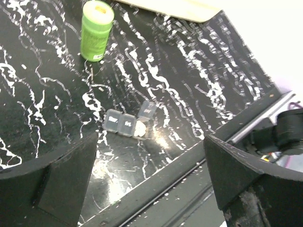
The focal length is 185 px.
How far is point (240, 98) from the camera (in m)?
0.53
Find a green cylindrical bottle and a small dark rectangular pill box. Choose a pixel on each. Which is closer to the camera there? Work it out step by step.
Green cylindrical bottle: at (95, 31), depth ≈ 30.8 cm
Small dark rectangular pill box: at (124, 124), depth ≈ 34.3 cm
Comparison: 30.8 < 34.3
Closer: green cylindrical bottle
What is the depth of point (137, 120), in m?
0.36
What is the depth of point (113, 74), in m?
0.40
